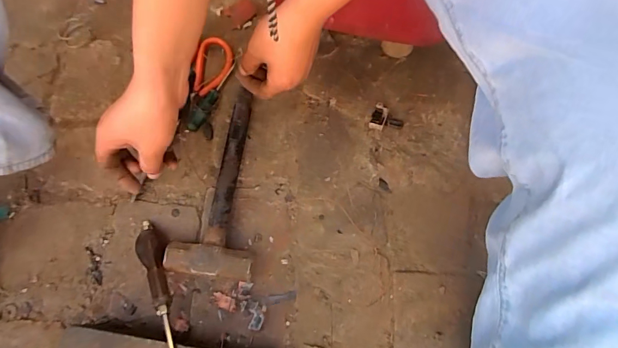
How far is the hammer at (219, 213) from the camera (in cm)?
50.7
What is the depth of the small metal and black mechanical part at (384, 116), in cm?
56.5
